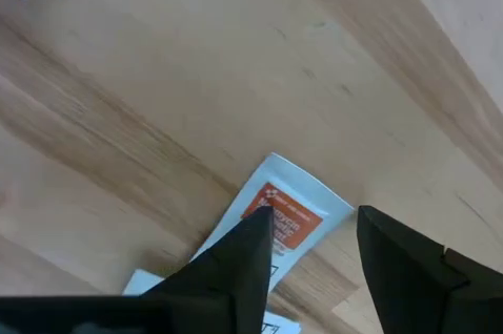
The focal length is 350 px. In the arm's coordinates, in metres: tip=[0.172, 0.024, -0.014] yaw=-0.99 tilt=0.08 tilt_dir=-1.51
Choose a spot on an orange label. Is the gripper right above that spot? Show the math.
Orange label: at (289, 212)
Spot straight below the gripper: (321, 222)
Offset right in the picture ≈ -0.010 m
Offset up in the picture ≈ 0.004 m
Picture right, in the arm's axes = (cos(yaw), sin(yaw)) = (cos(-0.99), sin(-0.99)) = (0.549, -0.836)
Picture up, in the arm's axes = (-sin(yaw), cos(yaw)) = (0.836, 0.549)
Move = offset right · picture right + offset up · picture up = -0.010 · (0.549, -0.836) + 0.004 · (0.836, 0.549) = (-0.002, 0.011) m
Target = tip + move = (0.172, 0.024) + (-0.002, 0.011) = (0.170, 0.035) m
Length of the move = √((-0.002)² + 0.011²) = 0.011 m
Lined up (within 0.02 m)? 0.011 < 0.02, so yes
